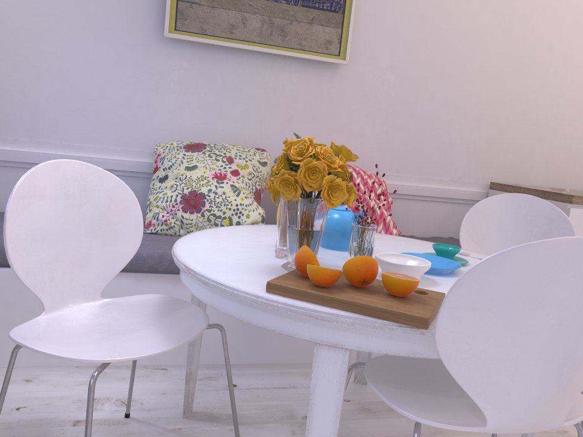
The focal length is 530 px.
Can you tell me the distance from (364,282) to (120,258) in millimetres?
782

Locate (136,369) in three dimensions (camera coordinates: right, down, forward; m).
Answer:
(-0.61, 0.60, 2.10)

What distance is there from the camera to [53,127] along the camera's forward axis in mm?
2586

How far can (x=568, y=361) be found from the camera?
100 centimetres

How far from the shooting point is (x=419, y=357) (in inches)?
42.3

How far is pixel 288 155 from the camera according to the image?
1.28 m

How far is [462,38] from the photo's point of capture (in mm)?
3098

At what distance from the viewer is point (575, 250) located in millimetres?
941

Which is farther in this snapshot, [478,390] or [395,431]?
[395,431]

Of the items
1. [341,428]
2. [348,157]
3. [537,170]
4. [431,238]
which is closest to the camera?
[348,157]

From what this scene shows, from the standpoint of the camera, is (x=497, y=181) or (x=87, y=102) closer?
(x=87, y=102)

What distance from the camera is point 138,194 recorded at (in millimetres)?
2749

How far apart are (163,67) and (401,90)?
52.3 inches

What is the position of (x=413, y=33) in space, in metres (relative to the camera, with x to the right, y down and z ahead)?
(0.69, -1.05, 3.01)

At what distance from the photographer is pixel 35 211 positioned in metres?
1.34

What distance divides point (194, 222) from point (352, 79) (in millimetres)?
1258

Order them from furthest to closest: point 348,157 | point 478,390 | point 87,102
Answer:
point 87,102 → point 348,157 → point 478,390

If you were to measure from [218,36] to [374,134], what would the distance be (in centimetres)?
102

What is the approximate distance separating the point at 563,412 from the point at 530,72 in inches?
106

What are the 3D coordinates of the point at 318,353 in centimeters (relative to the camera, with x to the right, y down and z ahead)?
(6, 28, 110)

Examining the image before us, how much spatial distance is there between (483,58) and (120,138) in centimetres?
213

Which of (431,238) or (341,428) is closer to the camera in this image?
(341,428)

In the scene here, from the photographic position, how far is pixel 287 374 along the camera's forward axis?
7.24 ft
